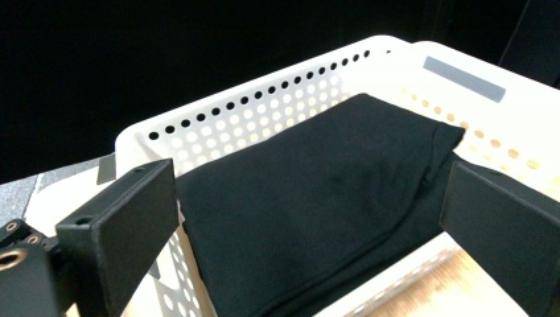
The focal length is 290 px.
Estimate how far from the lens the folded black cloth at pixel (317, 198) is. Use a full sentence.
Measured from the camera, the folded black cloth at pixel (317, 198) is 227 millimeters away.

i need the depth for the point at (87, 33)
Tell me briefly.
The scene depth at the point at (87, 33) is 864 millimeters.

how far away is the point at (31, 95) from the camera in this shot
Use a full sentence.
In this image, the depth of the point at (31, 95) is roughly 929 millimeters.

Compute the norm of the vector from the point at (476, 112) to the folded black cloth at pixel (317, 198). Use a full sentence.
The distance from the point at (476, 112) to the folded black cloth at pixel (317, 198) is 162 millimeters.

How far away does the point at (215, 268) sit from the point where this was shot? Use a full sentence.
The point at (215, 268) has a depth from the camera of 190 millimeters.

